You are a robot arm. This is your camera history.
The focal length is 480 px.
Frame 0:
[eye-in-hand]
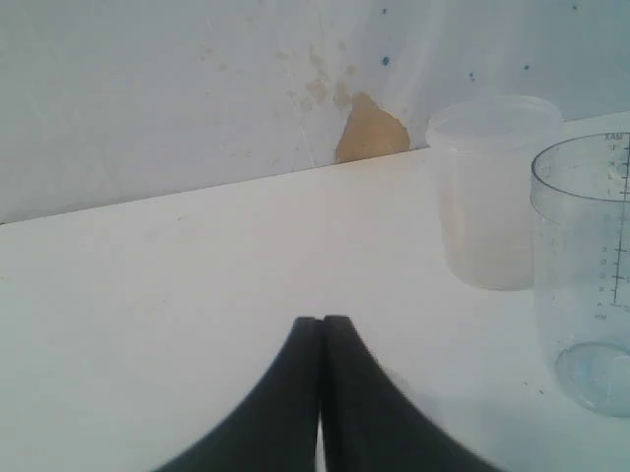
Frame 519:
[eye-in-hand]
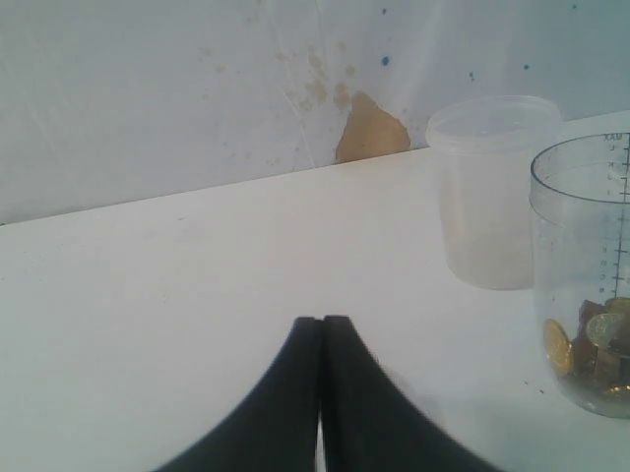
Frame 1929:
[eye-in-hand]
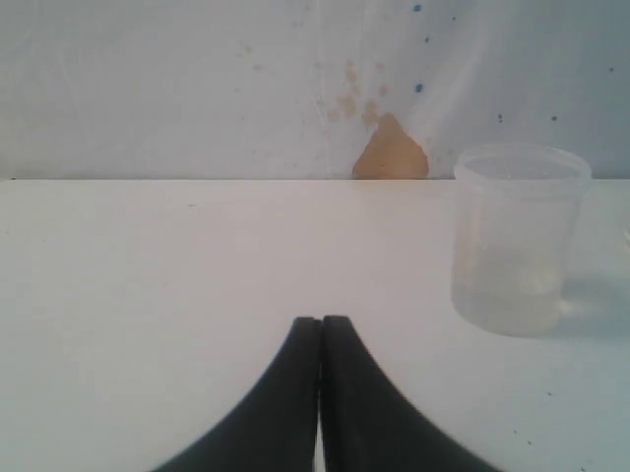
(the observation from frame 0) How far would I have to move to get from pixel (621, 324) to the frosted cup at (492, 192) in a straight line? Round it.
about 13 centimeters

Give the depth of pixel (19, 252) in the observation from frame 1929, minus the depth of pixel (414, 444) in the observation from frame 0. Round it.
49 centimeters

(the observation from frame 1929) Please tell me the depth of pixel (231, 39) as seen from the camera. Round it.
about 63 centimeters

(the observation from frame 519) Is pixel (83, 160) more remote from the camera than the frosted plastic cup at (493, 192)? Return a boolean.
true

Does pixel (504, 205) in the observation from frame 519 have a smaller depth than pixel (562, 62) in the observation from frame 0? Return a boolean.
true

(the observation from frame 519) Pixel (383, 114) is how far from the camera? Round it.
about 66 centimeters

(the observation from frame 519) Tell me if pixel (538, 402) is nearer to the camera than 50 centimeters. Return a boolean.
true

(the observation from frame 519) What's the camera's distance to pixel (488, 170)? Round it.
about 35 centimeters

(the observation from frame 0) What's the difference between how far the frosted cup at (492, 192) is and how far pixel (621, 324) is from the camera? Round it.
about 11 centimeters

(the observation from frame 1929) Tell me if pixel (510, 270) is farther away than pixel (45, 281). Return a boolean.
false

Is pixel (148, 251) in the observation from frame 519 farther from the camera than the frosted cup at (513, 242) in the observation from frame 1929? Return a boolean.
true

